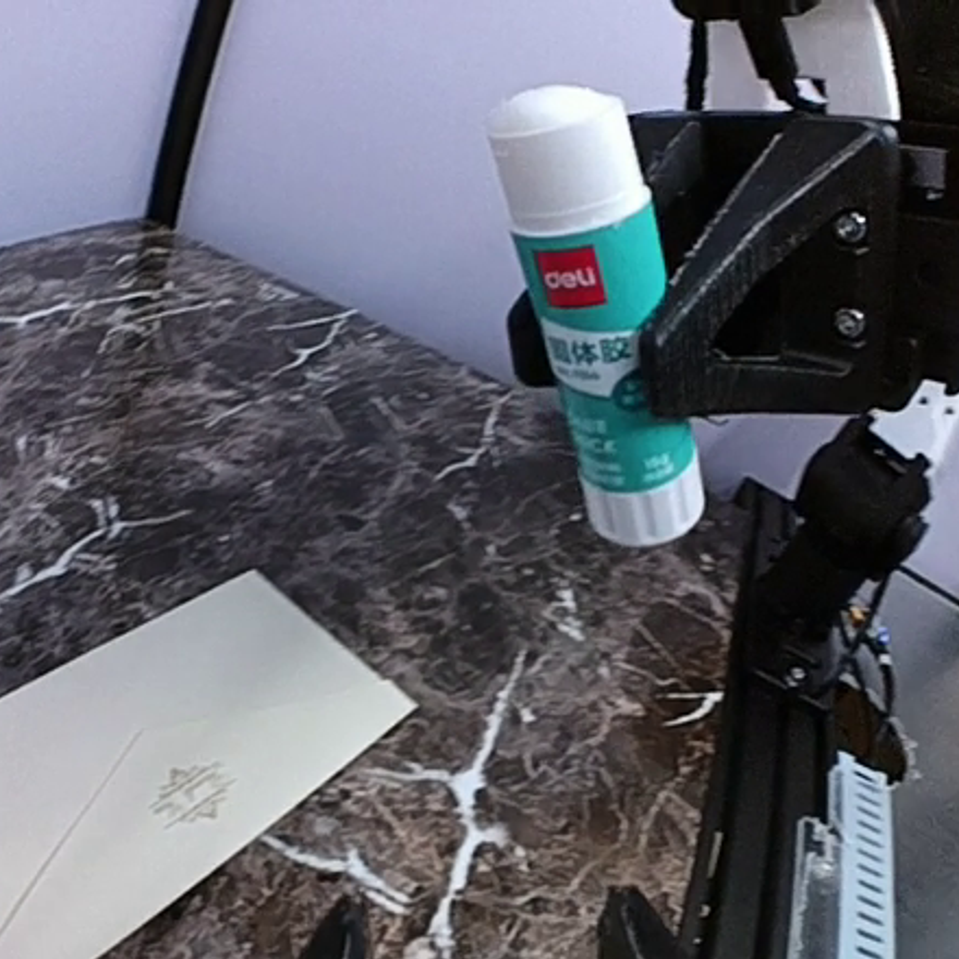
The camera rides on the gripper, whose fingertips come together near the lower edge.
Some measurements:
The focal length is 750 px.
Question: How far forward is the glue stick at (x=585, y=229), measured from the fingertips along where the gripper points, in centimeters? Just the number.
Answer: 5.3

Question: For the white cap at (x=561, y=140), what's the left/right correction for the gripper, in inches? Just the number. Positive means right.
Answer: 0.4

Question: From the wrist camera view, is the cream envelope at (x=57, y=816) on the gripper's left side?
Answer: yes

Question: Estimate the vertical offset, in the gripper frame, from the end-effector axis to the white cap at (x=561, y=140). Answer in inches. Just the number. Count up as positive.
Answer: 3.9

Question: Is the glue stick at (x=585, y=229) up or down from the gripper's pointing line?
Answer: up

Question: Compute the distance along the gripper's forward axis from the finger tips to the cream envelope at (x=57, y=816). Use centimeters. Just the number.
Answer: 10.3

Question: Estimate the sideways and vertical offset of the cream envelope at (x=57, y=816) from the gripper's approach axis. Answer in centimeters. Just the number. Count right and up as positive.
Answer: (-15.2, -10.1)

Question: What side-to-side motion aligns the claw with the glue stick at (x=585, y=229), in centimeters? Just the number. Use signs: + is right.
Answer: 1.4

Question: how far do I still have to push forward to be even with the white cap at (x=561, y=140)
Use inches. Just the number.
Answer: 2.0

